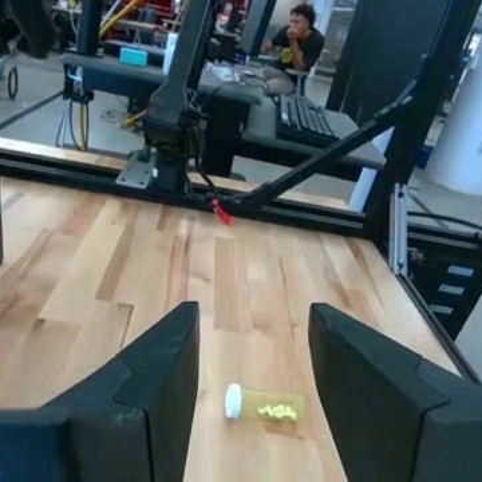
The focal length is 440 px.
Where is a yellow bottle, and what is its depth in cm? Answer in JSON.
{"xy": [253, 403], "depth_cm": 36.2}
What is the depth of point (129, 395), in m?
0.06
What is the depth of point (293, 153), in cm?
95.7
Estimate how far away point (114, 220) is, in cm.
62.2
